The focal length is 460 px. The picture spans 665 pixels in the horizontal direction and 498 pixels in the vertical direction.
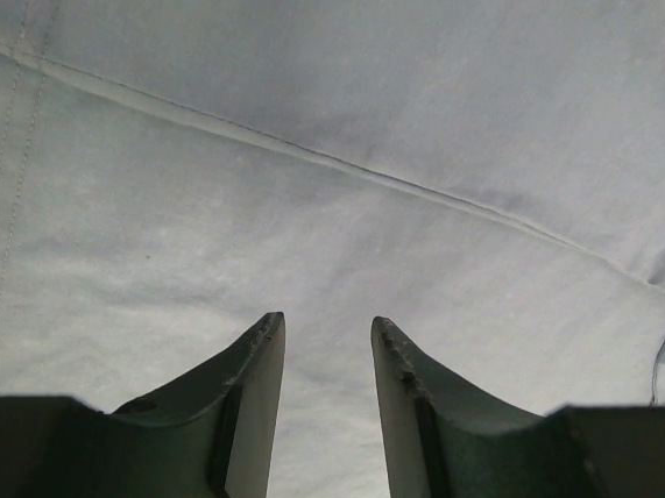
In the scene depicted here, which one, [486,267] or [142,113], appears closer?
[142,113]

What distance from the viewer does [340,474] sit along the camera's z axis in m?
0.286

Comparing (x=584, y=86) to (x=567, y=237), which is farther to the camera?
(x=567, y=237)

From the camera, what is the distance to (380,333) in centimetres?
13.1

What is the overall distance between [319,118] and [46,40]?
8.7 centimetres

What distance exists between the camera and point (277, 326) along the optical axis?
5.17 inches

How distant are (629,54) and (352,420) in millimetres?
223

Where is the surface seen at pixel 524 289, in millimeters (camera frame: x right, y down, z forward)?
(102, 21, 240)

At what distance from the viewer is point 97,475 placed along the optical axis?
0.040 m

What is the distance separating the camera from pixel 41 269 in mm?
169

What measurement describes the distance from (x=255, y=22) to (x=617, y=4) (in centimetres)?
13.8

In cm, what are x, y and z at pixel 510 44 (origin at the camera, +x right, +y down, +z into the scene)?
(6.7, -7.6, 17.1)

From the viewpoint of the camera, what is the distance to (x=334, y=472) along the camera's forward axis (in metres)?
0.284

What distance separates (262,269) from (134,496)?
5.81 inches

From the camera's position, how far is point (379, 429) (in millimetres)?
272

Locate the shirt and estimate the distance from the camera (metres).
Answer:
[344,134], 0.171 metres

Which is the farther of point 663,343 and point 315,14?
point 663,343

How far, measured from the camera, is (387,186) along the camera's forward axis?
0.616 feet
